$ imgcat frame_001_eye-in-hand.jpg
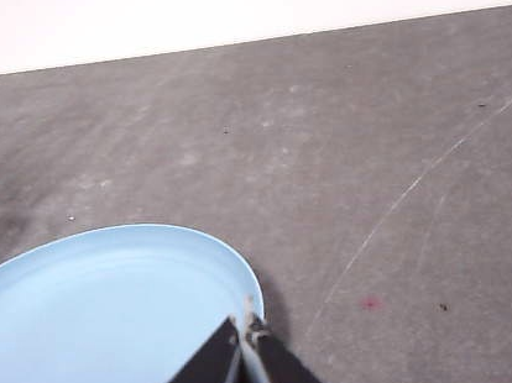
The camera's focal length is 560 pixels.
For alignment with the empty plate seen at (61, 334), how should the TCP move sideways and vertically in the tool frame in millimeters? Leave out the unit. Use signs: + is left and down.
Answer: (+104, +103)
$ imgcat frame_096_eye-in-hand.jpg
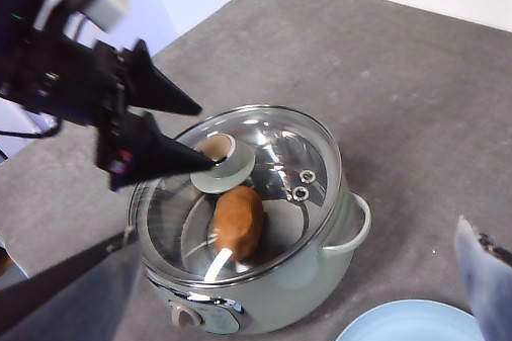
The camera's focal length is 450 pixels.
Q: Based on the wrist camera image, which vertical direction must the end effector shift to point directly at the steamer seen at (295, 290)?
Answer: down
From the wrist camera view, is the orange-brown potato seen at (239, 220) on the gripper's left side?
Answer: yes
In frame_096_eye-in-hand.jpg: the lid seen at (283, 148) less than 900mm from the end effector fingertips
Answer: yes
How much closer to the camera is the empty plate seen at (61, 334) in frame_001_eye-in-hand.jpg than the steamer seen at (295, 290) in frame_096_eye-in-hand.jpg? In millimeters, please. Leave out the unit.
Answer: 136
